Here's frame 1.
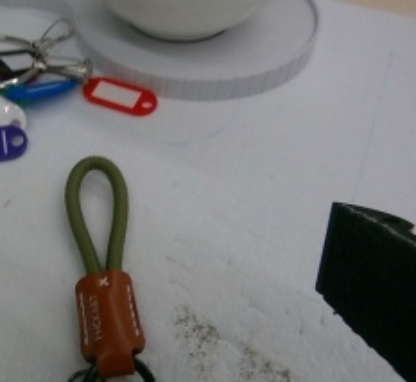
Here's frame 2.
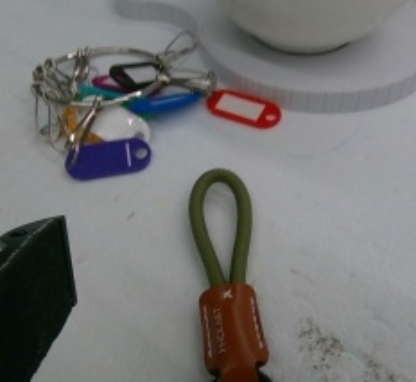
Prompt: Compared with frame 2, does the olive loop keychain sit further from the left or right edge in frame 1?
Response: Right.

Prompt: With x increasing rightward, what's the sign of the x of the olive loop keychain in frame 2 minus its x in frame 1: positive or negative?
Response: Positive.

